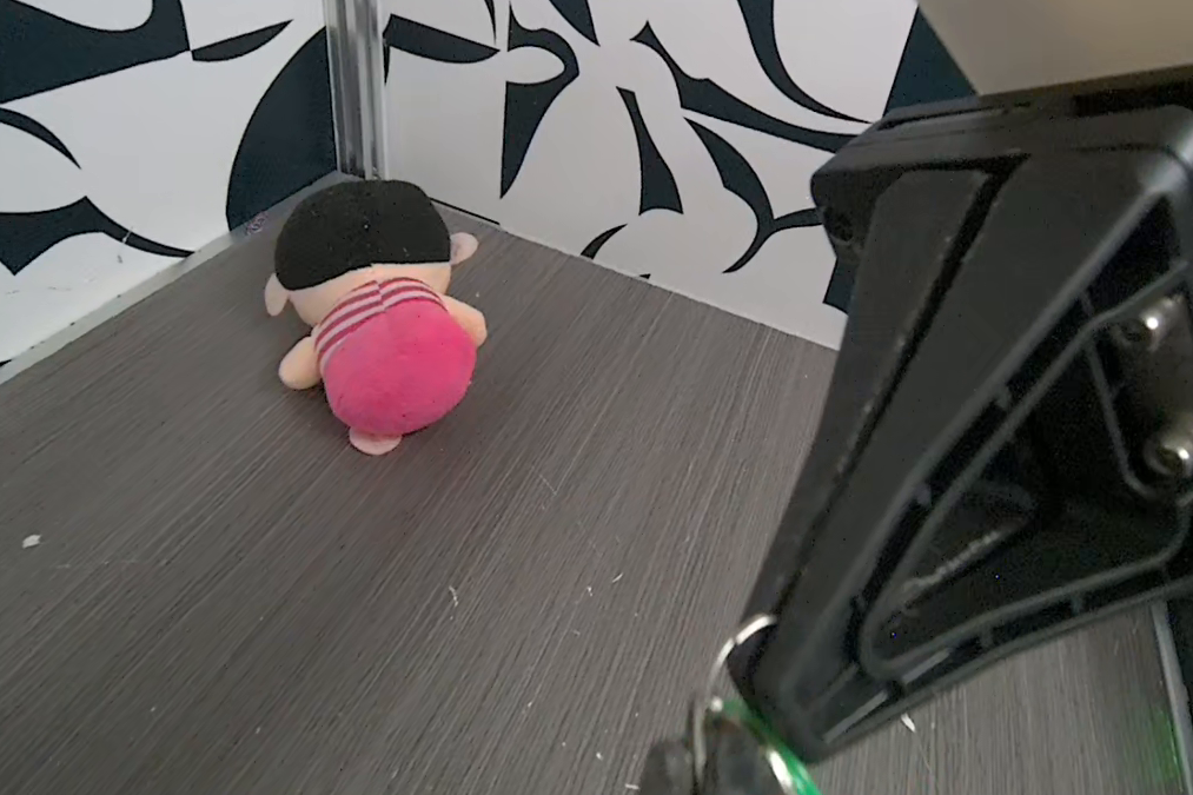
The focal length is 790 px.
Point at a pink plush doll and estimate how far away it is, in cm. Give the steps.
Position in the image: (363, 249)
Endpoints: (360, 180), (391, 448)
Size in the image = sqrt((391 - 360)^2 + (448 - 180)^2) = 270 px
Physical size ≈ 17.3 cm
Distance = focal length * physical size / size in the image = 790 * 17.3 / 270 = 50.6 cm
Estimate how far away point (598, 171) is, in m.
0.731
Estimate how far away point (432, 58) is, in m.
0.723
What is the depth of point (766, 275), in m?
0.733
